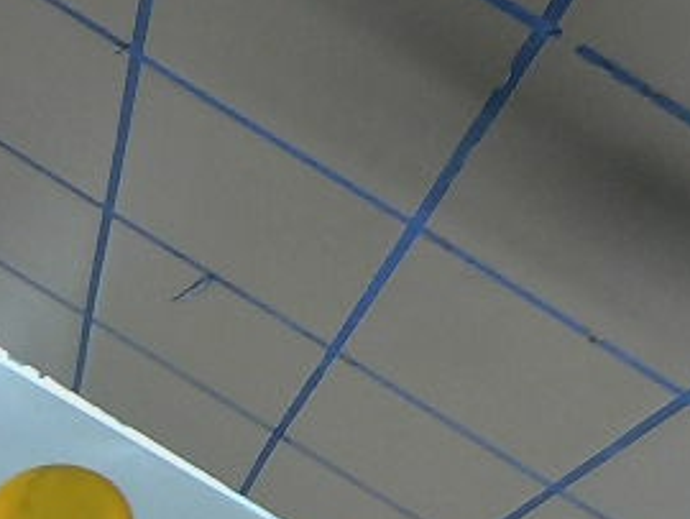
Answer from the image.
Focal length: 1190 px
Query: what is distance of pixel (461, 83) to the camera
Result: Approx. 73.2 centimetres
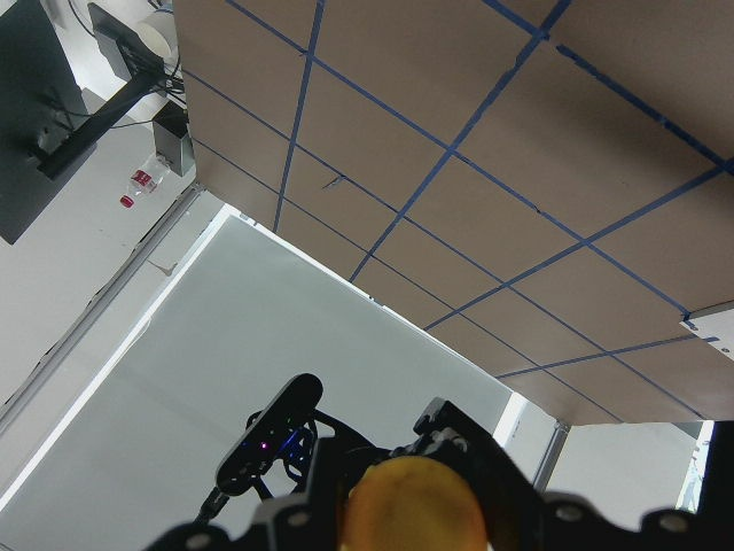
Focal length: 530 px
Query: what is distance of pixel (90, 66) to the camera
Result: Approx. 129.3 centimetres
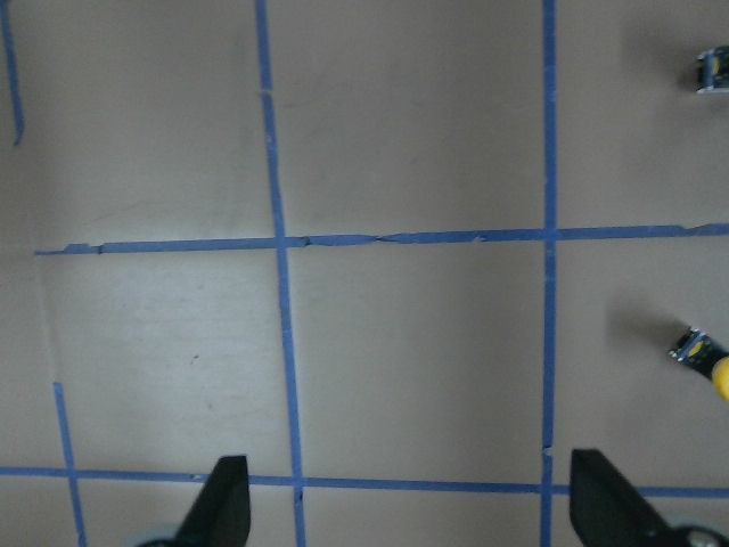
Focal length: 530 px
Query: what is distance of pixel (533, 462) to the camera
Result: Approx. 49.2 centimetres
